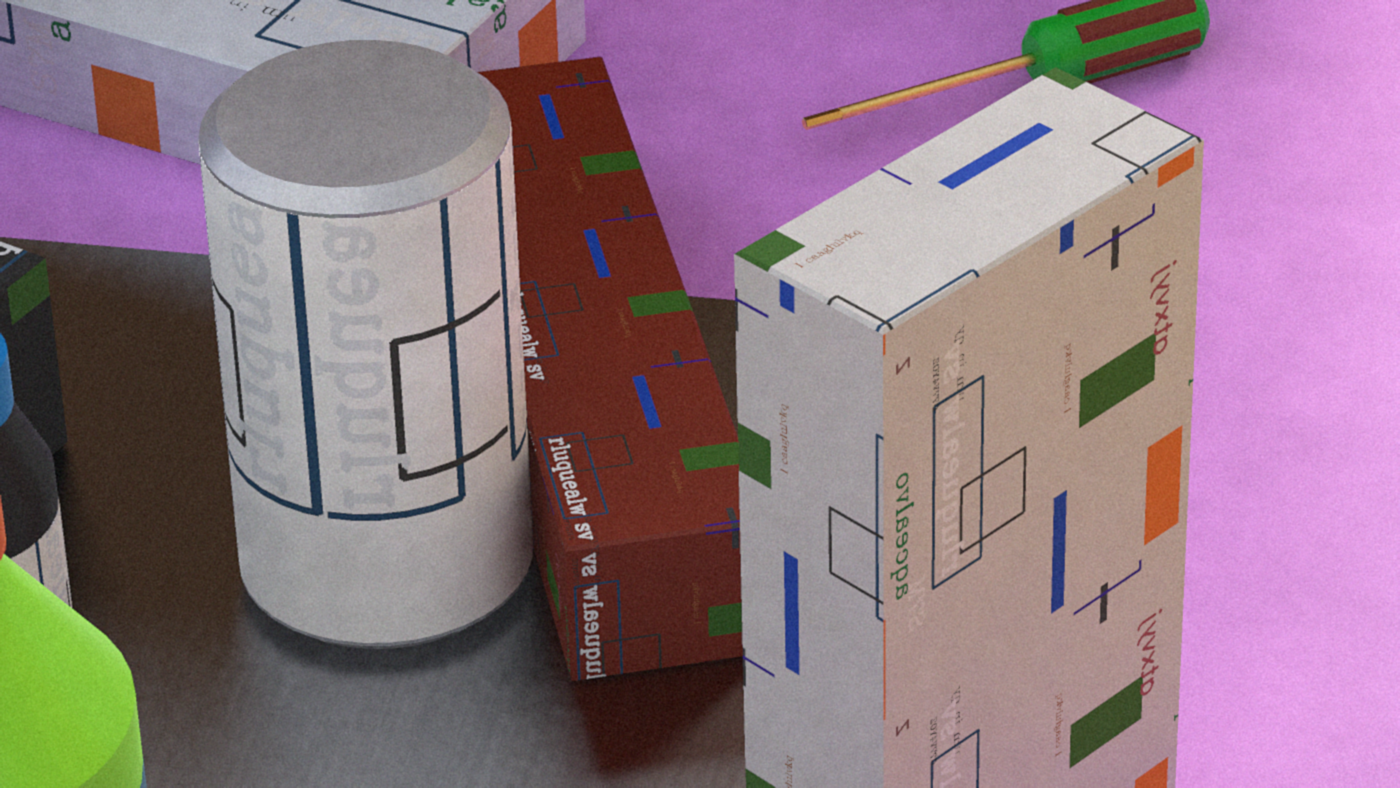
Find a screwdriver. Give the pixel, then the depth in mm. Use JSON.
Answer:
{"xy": [1074, 48], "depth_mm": 1261}

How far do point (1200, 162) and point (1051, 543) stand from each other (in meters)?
0.08

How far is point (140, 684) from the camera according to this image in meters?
1.08

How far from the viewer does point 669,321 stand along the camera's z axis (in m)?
1.13

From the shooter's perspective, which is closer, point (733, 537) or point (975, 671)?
point (975, 671)

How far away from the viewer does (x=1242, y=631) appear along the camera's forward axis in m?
1.09

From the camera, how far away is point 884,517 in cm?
90.8

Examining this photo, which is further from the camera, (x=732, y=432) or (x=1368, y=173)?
(x=1368, y=173)

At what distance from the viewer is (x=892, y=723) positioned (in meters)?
0.94

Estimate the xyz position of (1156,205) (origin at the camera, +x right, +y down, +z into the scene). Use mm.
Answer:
(86, -35, 931)

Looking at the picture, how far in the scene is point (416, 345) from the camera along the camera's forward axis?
3.419 feet

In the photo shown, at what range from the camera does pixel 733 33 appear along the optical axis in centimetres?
129.9

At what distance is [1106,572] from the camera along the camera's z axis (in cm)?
97.2

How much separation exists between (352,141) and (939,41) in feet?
0.97

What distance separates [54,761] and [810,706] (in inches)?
6.11

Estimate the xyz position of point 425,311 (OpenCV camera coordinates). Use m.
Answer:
(-0.058, -0.017, 1.038)

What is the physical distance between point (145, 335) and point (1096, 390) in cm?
32.6

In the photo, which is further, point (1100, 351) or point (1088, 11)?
point (1088, 11)
